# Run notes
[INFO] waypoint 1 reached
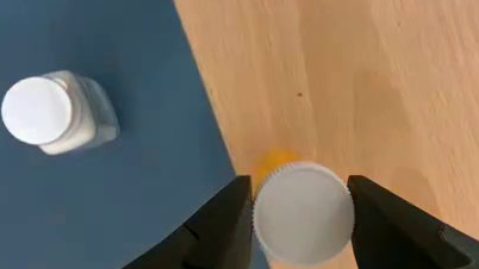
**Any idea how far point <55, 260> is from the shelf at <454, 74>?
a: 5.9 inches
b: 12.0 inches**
b

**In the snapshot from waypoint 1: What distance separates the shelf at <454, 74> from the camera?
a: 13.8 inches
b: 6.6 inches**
b

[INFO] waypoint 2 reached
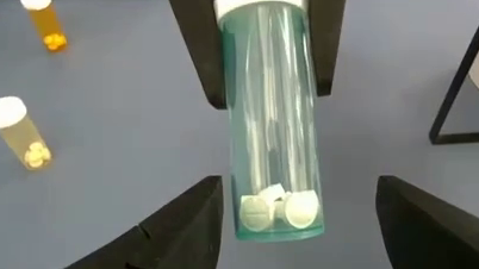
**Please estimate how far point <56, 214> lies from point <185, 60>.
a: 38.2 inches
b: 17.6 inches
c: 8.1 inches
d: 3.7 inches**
c

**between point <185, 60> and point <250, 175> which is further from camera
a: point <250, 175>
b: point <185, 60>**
b

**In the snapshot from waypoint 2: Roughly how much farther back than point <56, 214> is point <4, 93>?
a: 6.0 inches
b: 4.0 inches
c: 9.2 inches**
b

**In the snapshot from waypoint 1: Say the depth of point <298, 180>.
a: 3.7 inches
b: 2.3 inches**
a

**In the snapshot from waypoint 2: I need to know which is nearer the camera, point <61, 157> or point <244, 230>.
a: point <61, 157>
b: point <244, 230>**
b

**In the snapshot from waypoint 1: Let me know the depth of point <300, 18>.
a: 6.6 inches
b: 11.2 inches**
a

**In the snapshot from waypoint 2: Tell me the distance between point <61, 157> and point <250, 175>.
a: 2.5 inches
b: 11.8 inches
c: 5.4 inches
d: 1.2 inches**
b

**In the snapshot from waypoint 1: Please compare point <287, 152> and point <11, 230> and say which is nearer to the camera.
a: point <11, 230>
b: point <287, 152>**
b

